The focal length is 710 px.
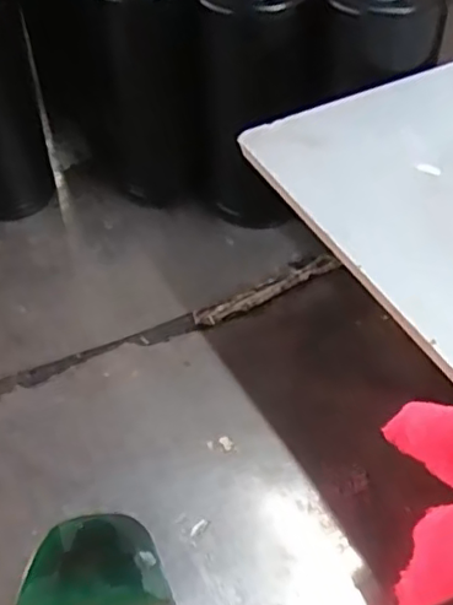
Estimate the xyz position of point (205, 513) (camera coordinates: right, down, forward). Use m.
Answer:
(-0.012, 0.119, 0.384)

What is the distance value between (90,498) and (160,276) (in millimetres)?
196

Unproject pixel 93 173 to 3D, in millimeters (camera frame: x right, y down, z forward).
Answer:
(-118, -111, 640)

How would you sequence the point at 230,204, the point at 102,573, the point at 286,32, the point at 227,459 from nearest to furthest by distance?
the point at 102,573
the point at 227,459
the point at 286,32
the point at 230,204

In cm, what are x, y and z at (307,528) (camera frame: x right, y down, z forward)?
(4.5, 12.4, 37.7)

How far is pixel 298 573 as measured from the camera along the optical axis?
35.9 centimetres

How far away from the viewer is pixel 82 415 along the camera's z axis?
17.35 inches

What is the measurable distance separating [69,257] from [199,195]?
11.9cm

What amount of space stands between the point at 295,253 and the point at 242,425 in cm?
16.6

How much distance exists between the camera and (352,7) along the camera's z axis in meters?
0.476

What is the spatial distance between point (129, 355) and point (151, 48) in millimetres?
218

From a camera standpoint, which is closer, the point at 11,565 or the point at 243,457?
the point at 11,565

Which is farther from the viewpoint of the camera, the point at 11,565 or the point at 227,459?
the point at 227,459

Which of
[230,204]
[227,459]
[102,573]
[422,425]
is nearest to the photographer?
[422,425]

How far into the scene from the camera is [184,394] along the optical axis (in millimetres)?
453

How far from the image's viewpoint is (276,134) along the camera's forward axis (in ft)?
1.466

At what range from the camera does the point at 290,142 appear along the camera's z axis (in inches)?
17.66

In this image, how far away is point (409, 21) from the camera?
1.531 ft

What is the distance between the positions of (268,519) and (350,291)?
0.197 m

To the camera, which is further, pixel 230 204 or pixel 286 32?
pixel 230 204

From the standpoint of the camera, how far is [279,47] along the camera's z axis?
19.36 inches

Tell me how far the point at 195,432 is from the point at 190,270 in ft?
0.505

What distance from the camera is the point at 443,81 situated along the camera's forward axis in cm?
47.6
